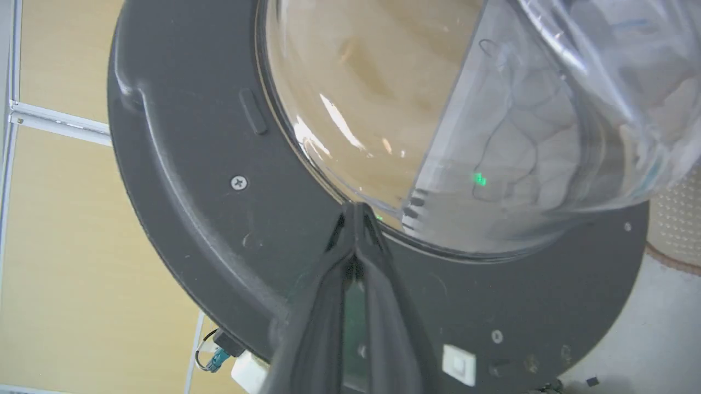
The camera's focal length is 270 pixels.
What's the depth to the spot at (567,240)?

~17.6 cm

What's the depth to the spot at (257,291)?

~13.2 cm

What's the depth to the spot at (506,288)?

~15.8 cm

What's the depth to the spot at (545,290)?

~16.5 cm

What's the depth to the spot at (590,253)?

~17.8 cm

What's the depth to the spot at (596,287)?

~17.6 cm

